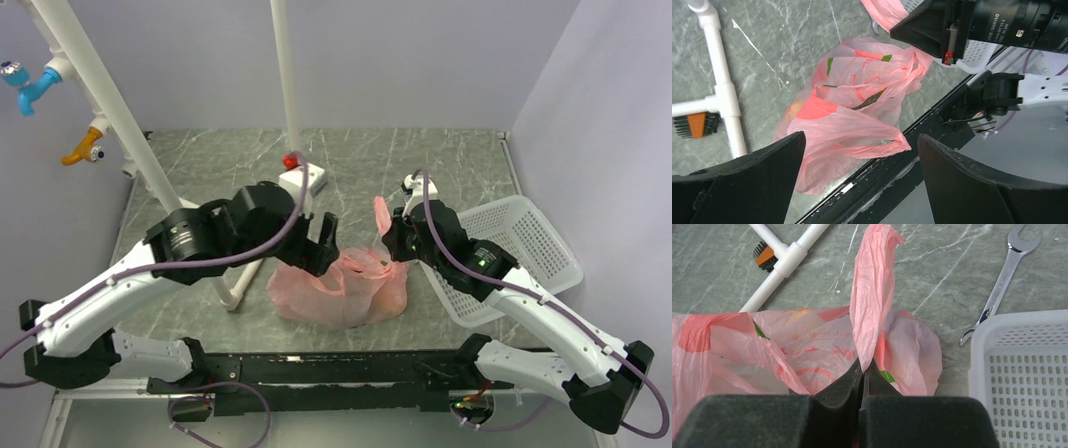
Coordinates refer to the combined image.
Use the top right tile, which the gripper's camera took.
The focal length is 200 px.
the orange-and-black brush located at (695, 125) left/right of gripper: left
TCP approach offset of the orange-and-black brush located at (695, 125) (centimeters): 14.5
